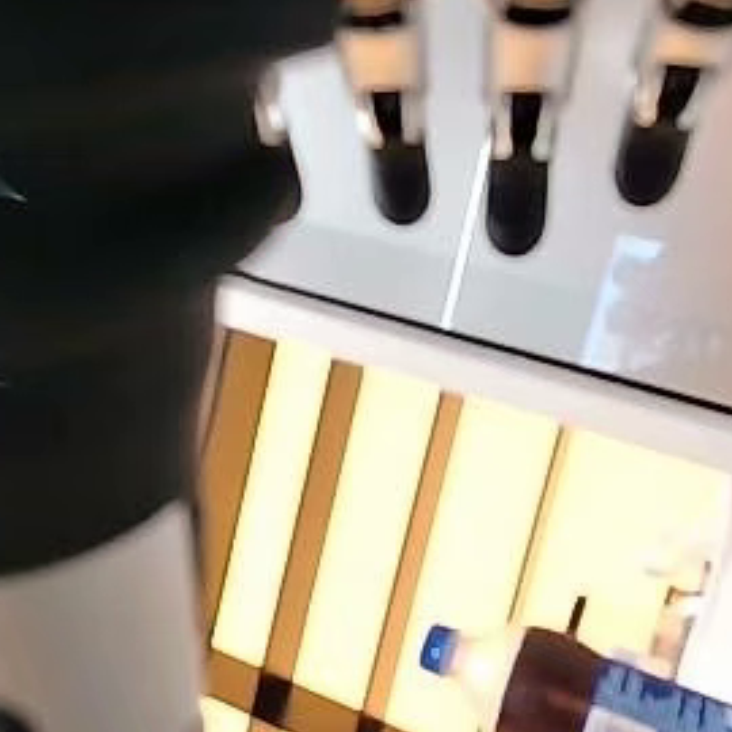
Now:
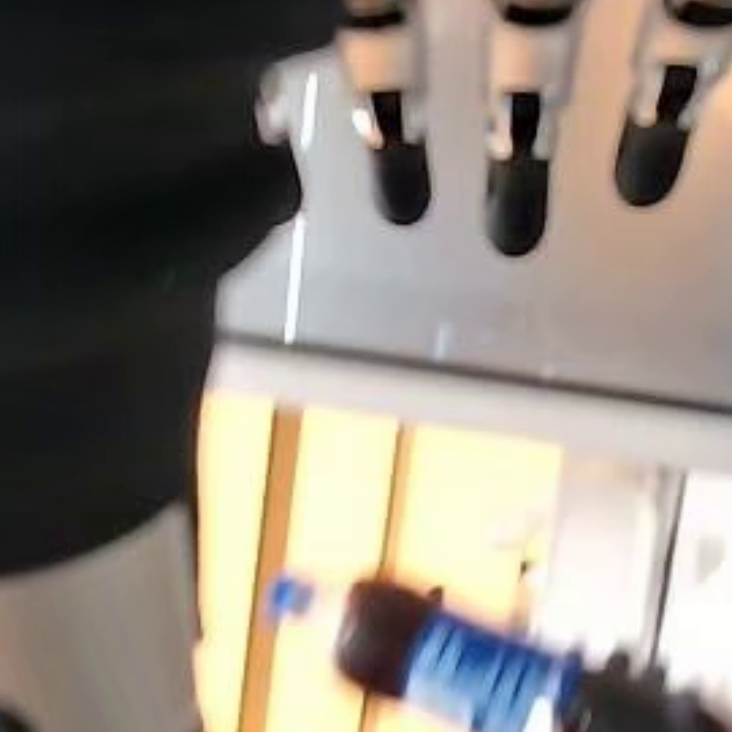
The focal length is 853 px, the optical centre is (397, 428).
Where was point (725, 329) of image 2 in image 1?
out of view
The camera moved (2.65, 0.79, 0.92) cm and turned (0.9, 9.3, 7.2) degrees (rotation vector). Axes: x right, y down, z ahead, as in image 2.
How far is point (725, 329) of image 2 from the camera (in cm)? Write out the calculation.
Match in image 1: out of view, so can't triangulate
Estimated depth ~ 44.9 cm
